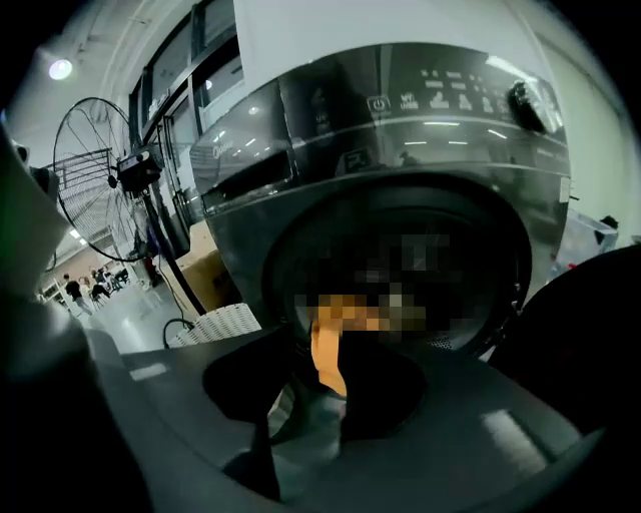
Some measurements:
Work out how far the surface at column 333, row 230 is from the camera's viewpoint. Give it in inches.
Looks like 6.1 in.
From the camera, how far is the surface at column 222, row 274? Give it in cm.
It's 98.6 cm away.
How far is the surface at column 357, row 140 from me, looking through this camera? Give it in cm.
It's 10.7 cm away.
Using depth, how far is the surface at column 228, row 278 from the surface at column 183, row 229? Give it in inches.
Straight line: 64.0 in.
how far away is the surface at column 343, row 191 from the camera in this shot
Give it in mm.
Roughly 130 mm from the viewpoint.
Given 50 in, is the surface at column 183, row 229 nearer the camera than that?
no
